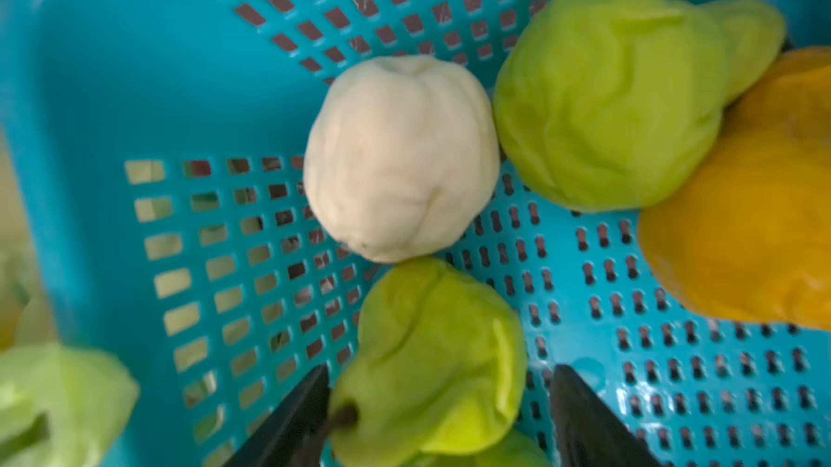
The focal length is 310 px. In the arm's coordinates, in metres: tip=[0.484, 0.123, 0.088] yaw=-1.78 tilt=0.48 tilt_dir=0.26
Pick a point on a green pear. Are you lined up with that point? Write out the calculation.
Green pear: at (429, 343)
Going straight down, the gripper lands at: (440, 381)
Offset right in the picture: about -0.005 m
Offset up in the picture: about 0.009 m
Picture right, in the arm's axes = (cos(yaw), sin(yaw)) = (cos(-1.78), sin(-1.78)) = (-0.208, -0.978)
Picture up, in the arm's axes = (-sin(yaw), cos(yaw)) = (0.978, -0.208)
Move = offset right * picture right + offset up * picture up = -0.005 * (-0.208, -0.978) + 0.009 * (0.978, -0.208) = (0.010, 0.003) m
Target = tip + move = (0.484, 0.123) + (0.010, 0.003) = (0.494, 0.126) m
Distance to move = sqrt(0.010^2 + 0.003^2) = 0.010 m
Lined up (within 0.02 m)? 0.010 < 0.02, so yes
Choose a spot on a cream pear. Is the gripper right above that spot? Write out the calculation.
Cream pear: at (400, 160)
Going straight down, the gripper lands at: (440, 381)
Offset right in the picture: about -0.011 m
Offset up in the picture: about 0.062 m
Picture right, in the arm's axes = (cos(yaw), sin(yaw)) = (cos(-1.78), sin(-1.78)) = (-0.208, -0.978)
Picture up, in the arm's axes = (-sin(yaw), cos(yaw)) = (0.978, -0.208)
Move = offset right * picture right + offset up * picture up = -0.011 * (-0.208, -0.978) + 0.062 * (0.978, -0.208) = (0.063, -0.002) m
Target = tip + move = (0.484, 0.123) + (0.063, -0.002) = (0.547, 0.121) m
Distance to move = sqrt(0.063^2 + (-0.002)^2) = 0.063 m
Lined up (within 0.02 m)? 0.063 >= 0.02, so no
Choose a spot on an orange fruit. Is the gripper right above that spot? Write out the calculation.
Orange fruit: at (782, 198)
Going straight down, the gripper lands at: (440, 381)
Offset right in the picture: about 0.085 m
Offset up in the picture: about 0.054 m
Picture right, in the arm's axes = (cos(yaw), sin(yaw)) = (cos(-1.78), sin(-1.78)) = (-0.208, -0.978)
Picture up, in the arm's axes = (-sin(yaw), cos(yaw)) = (0.978, -0.208)
Move = offset right * picture right + offset up * picture up = 0.085 * (-0.208, -0.978) + 0.054 * (0.978, -0.208) = (0.035, -0.094) m
Target = tip + move = (0.484, 0.123) + (0.035, -0.094) = (0.519, 0.029) m
Distance to move = sqrt(0.035^2 + (-0.094)^2) = 0.100 m
Lined up (within 0.02 m)? 0.100 >= 0.02, so no
